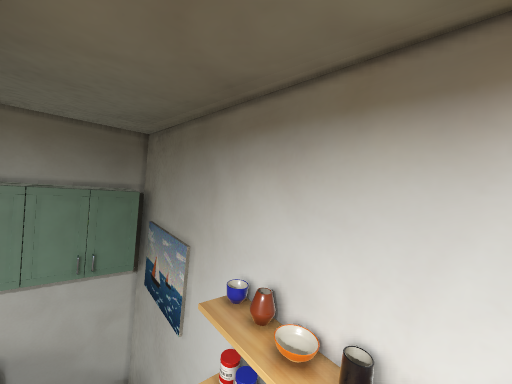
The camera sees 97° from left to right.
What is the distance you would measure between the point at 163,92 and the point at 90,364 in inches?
88.59

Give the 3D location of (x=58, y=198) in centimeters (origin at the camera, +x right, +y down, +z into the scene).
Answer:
(-122.1, 4.0, 139.3)

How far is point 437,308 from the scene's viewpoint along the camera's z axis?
1.373ft

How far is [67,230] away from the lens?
1.436 meters

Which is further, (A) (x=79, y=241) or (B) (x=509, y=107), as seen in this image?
(A) (x=79, y=241)

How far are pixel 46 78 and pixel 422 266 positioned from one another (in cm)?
136.7

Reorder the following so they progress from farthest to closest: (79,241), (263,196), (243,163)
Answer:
1. (79,241)
2. (243,163)
3. (263,196)

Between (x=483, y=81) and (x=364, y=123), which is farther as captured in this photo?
(x=364, y=123)

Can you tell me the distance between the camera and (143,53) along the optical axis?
622mm

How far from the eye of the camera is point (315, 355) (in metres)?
0.582

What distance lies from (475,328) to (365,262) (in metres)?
0.195

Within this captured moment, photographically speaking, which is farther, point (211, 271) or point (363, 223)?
point (211, 271)

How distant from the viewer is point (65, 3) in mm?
458

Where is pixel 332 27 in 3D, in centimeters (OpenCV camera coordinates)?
(15.2, -32.7, 44.8)

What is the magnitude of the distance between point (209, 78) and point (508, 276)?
0.837 m

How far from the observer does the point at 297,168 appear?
2.255 feet

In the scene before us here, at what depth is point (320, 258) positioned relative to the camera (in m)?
0.611

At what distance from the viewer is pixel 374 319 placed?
1.640 feet

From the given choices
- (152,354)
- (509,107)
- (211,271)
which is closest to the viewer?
(509,107)

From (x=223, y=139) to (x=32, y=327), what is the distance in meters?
1.940

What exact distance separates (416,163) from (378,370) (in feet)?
1.476

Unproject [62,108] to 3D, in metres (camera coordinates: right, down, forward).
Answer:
(-1.158, -0.500, 1.348)

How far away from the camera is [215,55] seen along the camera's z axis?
59.4 cm
